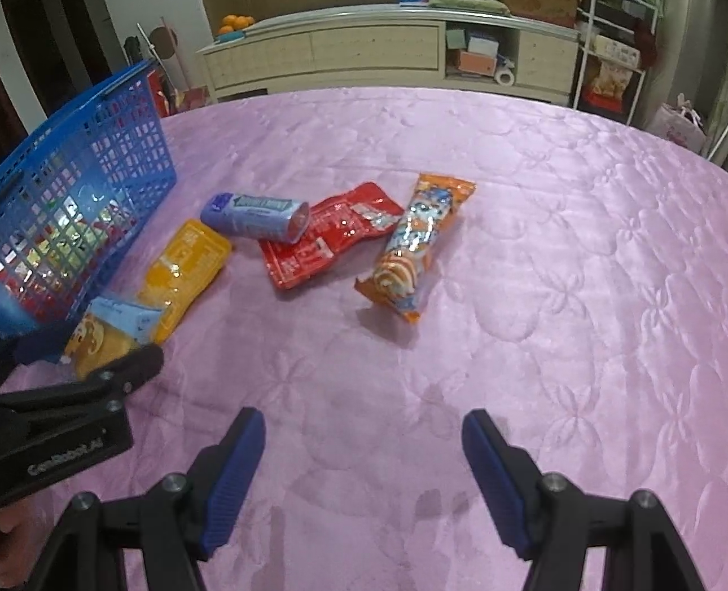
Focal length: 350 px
Comparing pixel (582, 256) and pixel (125, 260), the smaller distance from the camera belongs to pixel (582, 256).
Looking at pixel (236, 161) and pixel (438, 343), what sits nearer the lens is pixel (438, 343).
Of pixel (557, 436) and pixel (164, 413), the one with the larger depth is pixel (164, 413).
